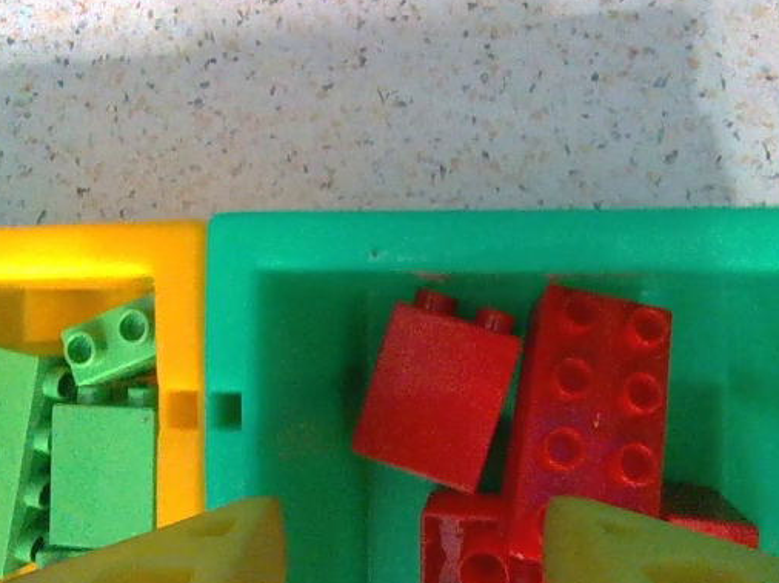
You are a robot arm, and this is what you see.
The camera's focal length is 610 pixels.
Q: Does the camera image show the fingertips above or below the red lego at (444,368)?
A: Below.
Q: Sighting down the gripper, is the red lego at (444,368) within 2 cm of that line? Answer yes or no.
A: Yes.
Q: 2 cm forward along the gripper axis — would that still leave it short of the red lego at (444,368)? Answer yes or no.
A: Yes.
